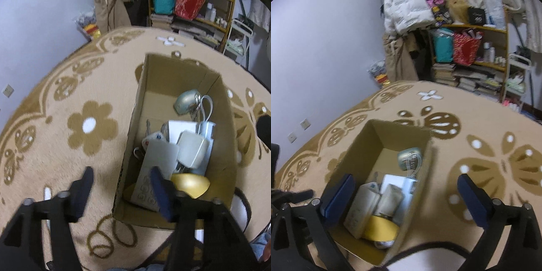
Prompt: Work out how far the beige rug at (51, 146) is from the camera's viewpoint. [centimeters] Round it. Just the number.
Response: 24

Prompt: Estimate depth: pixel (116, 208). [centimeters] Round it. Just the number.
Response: 12

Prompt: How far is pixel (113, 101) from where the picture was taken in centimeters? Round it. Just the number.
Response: 28

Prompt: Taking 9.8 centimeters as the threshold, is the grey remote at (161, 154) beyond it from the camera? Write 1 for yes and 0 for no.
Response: 1

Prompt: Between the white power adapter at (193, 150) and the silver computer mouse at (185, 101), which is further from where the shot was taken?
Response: silver computer mouse

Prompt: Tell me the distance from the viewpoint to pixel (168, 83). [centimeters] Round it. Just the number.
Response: 24

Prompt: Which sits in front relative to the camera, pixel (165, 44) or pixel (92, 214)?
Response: pixel (92, 214)

